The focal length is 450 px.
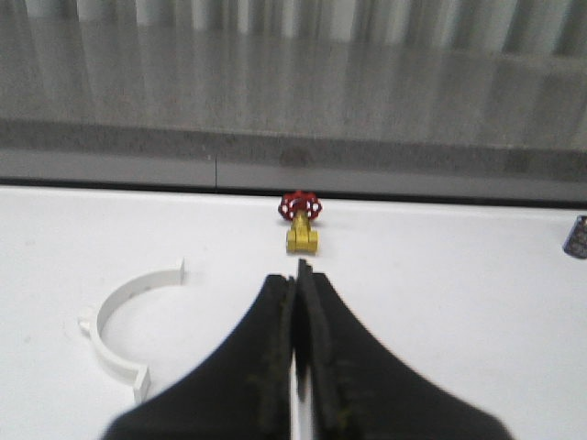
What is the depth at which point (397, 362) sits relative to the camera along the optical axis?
0.077 metres

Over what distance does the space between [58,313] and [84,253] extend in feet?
0.285

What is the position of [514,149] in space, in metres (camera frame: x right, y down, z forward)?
(0.277, -0.063, 0.571)

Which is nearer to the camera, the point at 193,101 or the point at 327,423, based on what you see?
the point at 327,423

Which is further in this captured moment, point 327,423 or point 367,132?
point 367,132

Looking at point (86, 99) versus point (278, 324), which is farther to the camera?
point (86, 99)

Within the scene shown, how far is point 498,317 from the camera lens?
0.438m

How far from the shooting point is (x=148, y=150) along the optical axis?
567 millimetres

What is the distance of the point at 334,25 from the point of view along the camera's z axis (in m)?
1.050

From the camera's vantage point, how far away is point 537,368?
1.273 ft

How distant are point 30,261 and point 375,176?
41.0 cm

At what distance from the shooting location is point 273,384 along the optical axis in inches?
2.76

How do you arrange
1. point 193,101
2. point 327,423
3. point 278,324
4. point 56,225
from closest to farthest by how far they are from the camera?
point 327,423
point 278,324
point 56,225
point 193,101

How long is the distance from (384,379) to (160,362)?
1.114 ft

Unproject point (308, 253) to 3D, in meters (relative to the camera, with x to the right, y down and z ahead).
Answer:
(0.016, 0.061, 0.506)

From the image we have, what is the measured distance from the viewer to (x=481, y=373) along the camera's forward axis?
37.9 centimetres

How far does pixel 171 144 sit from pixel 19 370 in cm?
29.7

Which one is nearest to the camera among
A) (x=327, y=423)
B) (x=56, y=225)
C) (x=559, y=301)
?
(x=327, y=423)

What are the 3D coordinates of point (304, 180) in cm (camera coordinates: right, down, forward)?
(1.4, -2.6, 59.8)

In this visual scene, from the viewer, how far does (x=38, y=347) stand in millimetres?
373

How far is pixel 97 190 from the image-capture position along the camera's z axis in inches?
23.30

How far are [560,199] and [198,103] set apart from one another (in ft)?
1.692

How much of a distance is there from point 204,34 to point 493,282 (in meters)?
0.841
